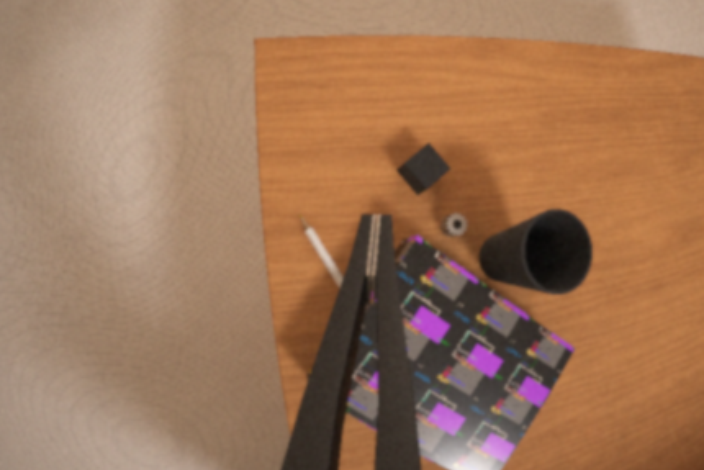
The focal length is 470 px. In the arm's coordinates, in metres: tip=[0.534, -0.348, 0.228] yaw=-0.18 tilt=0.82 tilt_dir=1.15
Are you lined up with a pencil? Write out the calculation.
Pencil: pixel (321, 253)
Where the gripper would land, going straight down: (322, 255)
Gap right in the image ≈ 0.000 m
Gap up in the image ≈ 0.002 m
Image right, in the arm's axes = (cos(yaw), sin(yaw)) = (cos(-0.18), sin(-0.18)) = (0.984, -0.179)
Image up, in the arm's axes = (-sin(yaw), cos(yaw)) = (0.179, 0.984)
Move = gap right * image right + gap up * image up = 0.000 * (0.984, -0.179) + 0.002 * (0.179, 0.984) = (0.000, 0.002) m
Goal = tip + move = (0.534, -0.348) + (0.000, 0.002) = (0.534, -0.346) m
Distance to move = sqrt(0.000^2 + 0.002^2) = 0.002 m
Lined up (within 0.02 m)? 0.002 < 0.02, so yes
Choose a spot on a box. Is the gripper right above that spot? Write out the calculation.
Box: pixel (462, 364)
Where the gripper would land, going straight down: (322, 255)
Gap right in the image ≈ 0.123 m
Gap up in the image ≈ -0.097 m
Image right, in the arm's axes = (cos(yaw), sin(yaw)) = (cos(-0.18), sin(-0.18)) = (0.984, -0.179)
Image up, in the arm's axes = (-sin(yaw), cos(yaw)) = (0.179, 0.984)
Move = gap right * image right + gap up * image up = 0.123 * (0.984, -0.179) + (-0.097) * (0.179, 0.984) = (0.104, -0.117) m
Goal = tip + move = (0.534, -0.348) + (0.104, -0.117) = (0.638, -0.465) m
Distance to move = sqrt(0.104^2 + (-0.117)^2) = 0.157 m
Lined up (within 0.02 m)? 0.157 >= 0.02, so no
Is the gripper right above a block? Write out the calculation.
Block: pixel (423, 169)
Where the gripper would land, going straight down: (322, 255)
Gap right in the image ≈ 0.089 m
Gap up in the image ≈ 0.084 m
Image right, in the arm's axes = (cos(yaw), sin(yaw)) = (cos(-0.18), sin(-0.18)) = (0.984, -0.179)
Image up, in the arm's axes = (-sin(yaw), cos(yaw)) = (0.179, 0.984)
Move = gap right * image right + gap up * image up = 0.089 * (0.984, -0.179) + 0.084 * (0.179, 0.984) = (0.103, 0.067) m
Goal = tip + move = (0.534, -0.348) + (0.103, 0.067) = (0.637, -0.281) m
Distance to move = sqrt(0.103^2 + 0.067^2) = 0.123 m
Lined up (within 0.02 m)? 0.123 >= 0.02, so no
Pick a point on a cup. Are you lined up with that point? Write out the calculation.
Cup: pixel (546, 253)
Where the gripper would land, going straight down: (322, 255)
Gap right in the image ≈ 0.215 m
Gap up in the image ≈ 0.006 m
Image right, in the arm's axes = (cos(yaw), sin(yaw)) = (cos(-0.18), sin(-0.18)) = (0.984, -0.179)
Image up, in the arm's axes = (-sin(yaw), cos(yaw)) = (0.179, 0.984)
Move = gap right * image right + gap up * image up = 0.215 * (0.984, -0.179) + 0.006 * (0.179, 0.984) = (0.213, -0.033) m
Goal = tip + move = (0.534, -0.348) + (0.213, -0.033) = (0.747, -0.381) m
Distance to move = sqrt(0.213^2 + (-0.033)^2) = 0.216 m
Lined up (within 0.02 m)? 0.216 >= 0.02, so no
